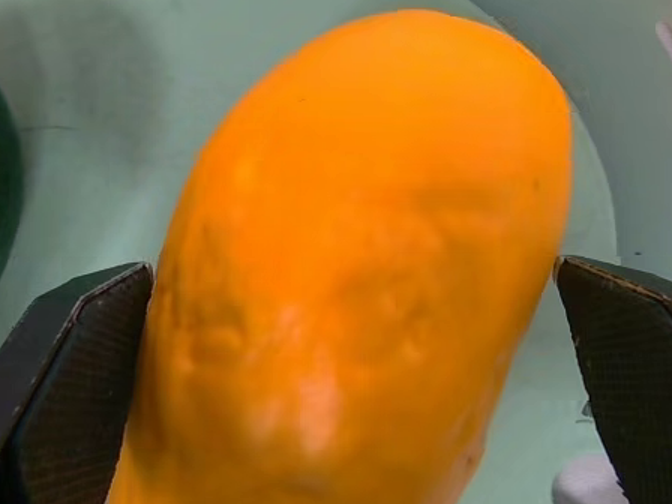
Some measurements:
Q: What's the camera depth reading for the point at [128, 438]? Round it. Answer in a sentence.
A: In this image, the depth of the point at [128, 438] is roughly 8 cm.
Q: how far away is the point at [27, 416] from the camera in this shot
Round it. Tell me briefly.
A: The scene depth at the point at [27, 416] is 6 cm.
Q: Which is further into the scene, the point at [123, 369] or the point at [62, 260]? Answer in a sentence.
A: Depth comparison of the point at [123, 369] and the point at [62, 260]: the farther is the point at [62, 260].
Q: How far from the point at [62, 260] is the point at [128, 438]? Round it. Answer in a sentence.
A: The real-world distance between the point at [128, 438] and the point at [62, 260] is approximately 7 cm.
